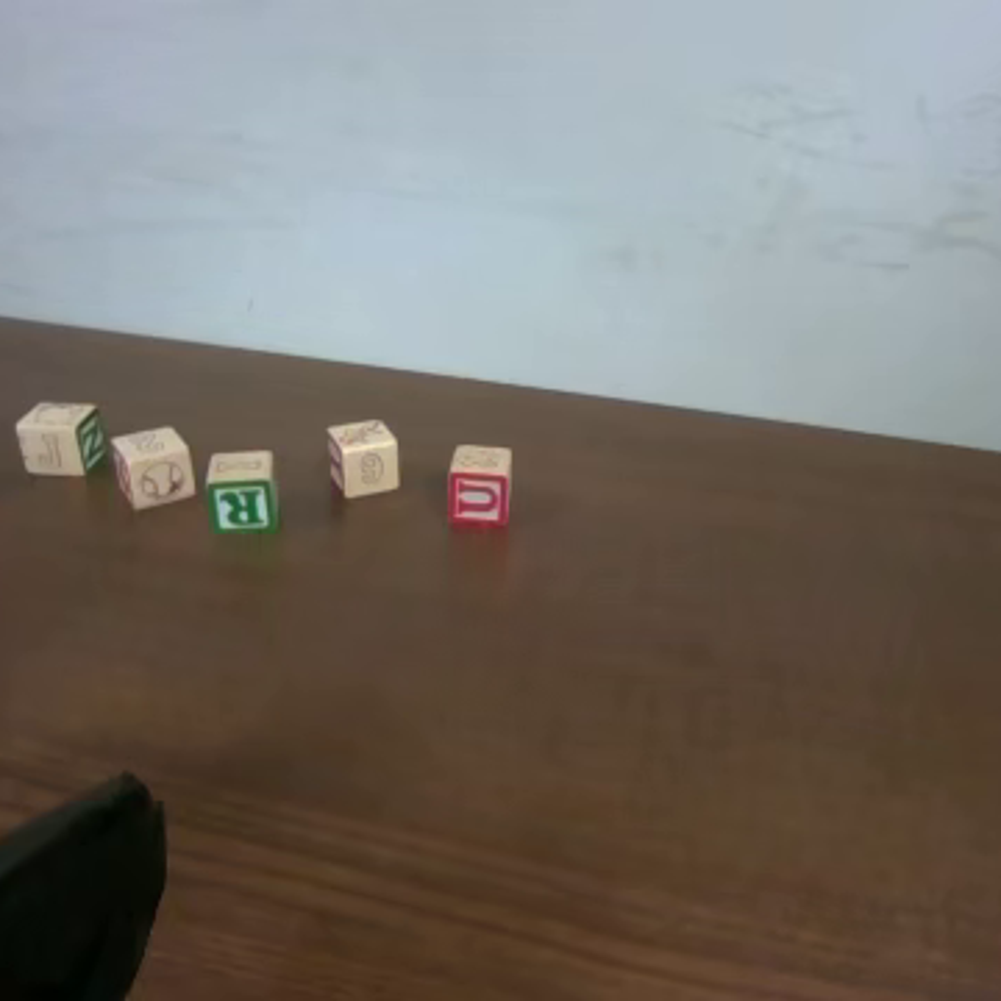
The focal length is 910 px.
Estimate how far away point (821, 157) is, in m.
0.543
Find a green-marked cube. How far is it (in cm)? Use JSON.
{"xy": [243, 471], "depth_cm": 44.5}
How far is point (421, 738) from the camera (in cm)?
34.0
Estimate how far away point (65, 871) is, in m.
0.078
